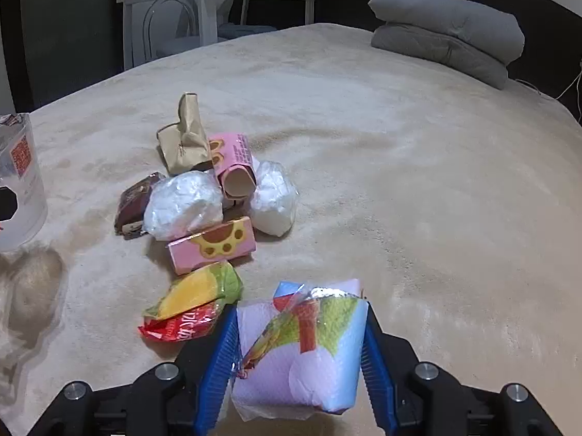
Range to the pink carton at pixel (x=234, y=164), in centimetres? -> About 23.1 cm.
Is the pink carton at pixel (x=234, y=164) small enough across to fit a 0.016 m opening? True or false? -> False.
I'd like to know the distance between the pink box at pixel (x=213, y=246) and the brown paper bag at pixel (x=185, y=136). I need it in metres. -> About 0.146 m apart.
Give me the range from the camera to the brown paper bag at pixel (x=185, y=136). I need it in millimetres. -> Its depth is about 294 mm.
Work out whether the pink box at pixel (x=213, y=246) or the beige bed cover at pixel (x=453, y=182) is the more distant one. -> It's the beige bed cover.
